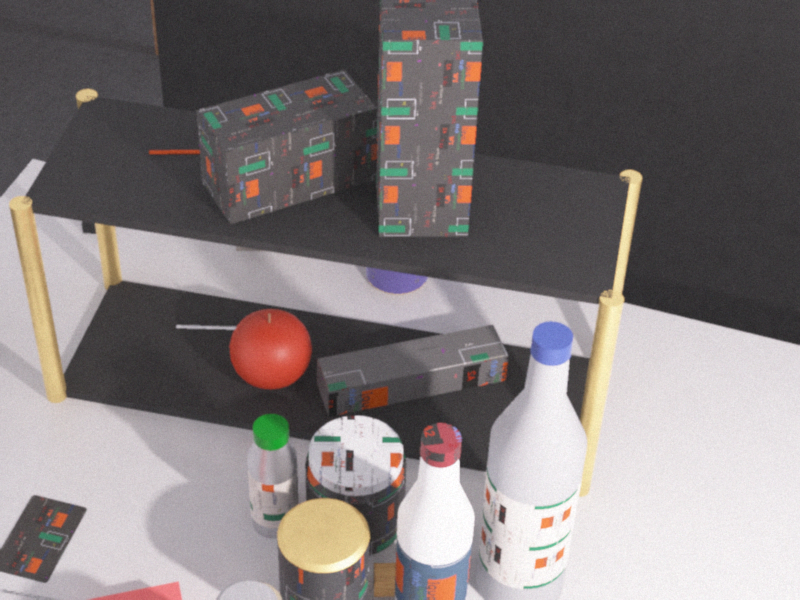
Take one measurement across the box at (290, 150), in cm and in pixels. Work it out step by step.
Physical span ~ 9.8 cm
Edges: (274, 89), (304, 200)
Span in pixels = sqrt((304 - 274)**2 + (200 - 89)**2) = 115 px
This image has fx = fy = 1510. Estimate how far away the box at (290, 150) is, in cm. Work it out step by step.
Depth = focal length * physical span / span in pixels = 1510 * 9.8 / 115 = 128.7 cm
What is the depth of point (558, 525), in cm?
121.2
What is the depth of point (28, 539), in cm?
133.4
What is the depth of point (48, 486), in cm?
137.8
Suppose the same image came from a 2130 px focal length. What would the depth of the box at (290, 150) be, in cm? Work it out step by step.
Depth = focal length * physical span / span in pixels = 2130 * 9.8 / 115 = 181.5 cm
